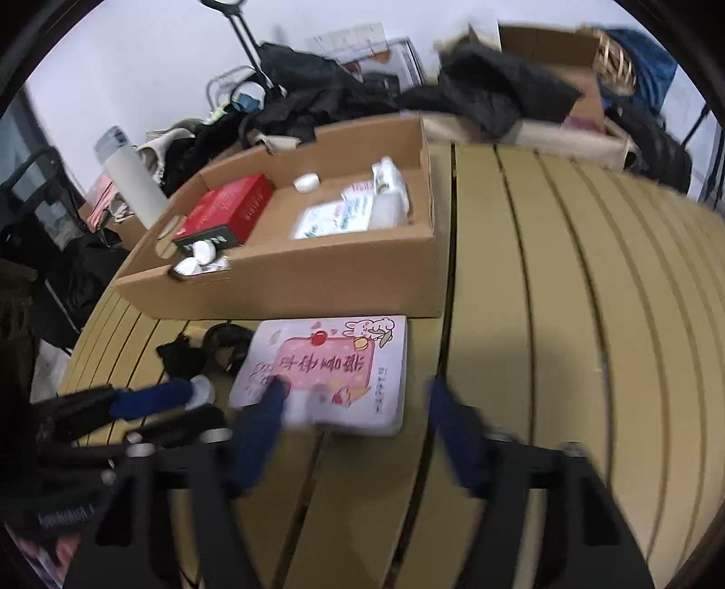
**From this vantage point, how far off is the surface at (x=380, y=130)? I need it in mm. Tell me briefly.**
From the viewpoint of this photo, the surface at (x=380, y=130) is 261 mm away.

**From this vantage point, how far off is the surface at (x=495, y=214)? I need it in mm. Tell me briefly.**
The distance between the lens and the surface at (x=495, y=214) is 224 mm.

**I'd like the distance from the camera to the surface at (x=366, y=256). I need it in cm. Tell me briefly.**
The distance from the camera to the surface at (x=366, y=256) is 14.3 cm.

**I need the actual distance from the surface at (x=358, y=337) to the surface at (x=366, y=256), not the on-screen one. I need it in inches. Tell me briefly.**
distance from the surface at (x=358, y=337) to the surface at (x=366, y=256) is roughly 1.9 in

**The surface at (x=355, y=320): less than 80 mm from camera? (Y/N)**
N.

